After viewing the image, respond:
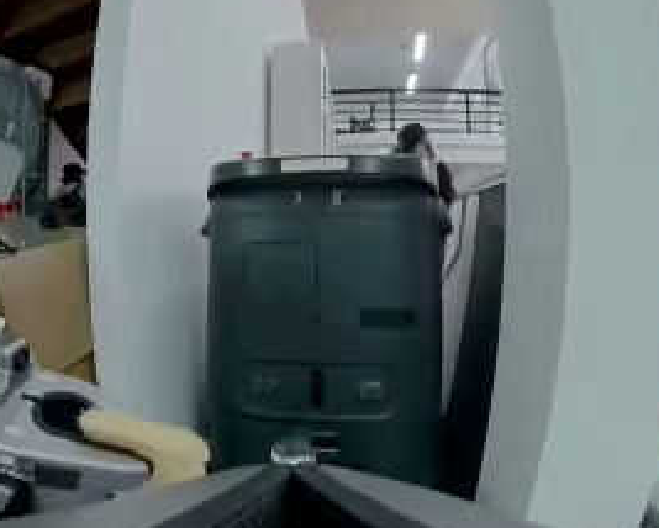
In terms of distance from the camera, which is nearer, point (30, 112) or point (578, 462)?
point (578, 462)

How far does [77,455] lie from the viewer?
189 mm

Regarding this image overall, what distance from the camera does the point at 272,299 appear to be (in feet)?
2.550

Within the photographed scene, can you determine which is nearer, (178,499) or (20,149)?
(178,499)

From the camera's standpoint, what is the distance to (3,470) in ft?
0.544

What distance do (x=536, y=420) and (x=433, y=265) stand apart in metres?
0.413

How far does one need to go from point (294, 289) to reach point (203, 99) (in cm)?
74.3

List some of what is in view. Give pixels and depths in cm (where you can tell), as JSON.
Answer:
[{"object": "black bin", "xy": [329, 312], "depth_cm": 76.7}, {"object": "white pillar", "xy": [576, 169], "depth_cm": 41.2}, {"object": "knob", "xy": [292, 450]}]

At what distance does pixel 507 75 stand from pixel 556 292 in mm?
405

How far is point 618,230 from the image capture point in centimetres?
40.8

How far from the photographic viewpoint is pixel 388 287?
764 millimetres

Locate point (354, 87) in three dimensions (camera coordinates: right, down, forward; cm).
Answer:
(42.5, -287.9, 583.4)

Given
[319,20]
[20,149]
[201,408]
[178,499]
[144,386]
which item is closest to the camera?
[178,499]

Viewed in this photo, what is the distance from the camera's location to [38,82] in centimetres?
131.3

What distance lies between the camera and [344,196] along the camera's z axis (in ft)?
2.489

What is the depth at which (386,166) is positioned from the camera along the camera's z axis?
70.6 cm

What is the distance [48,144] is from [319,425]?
1.672m

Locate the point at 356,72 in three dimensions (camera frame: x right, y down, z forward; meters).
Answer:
(0.455, -3.024, 5.606)
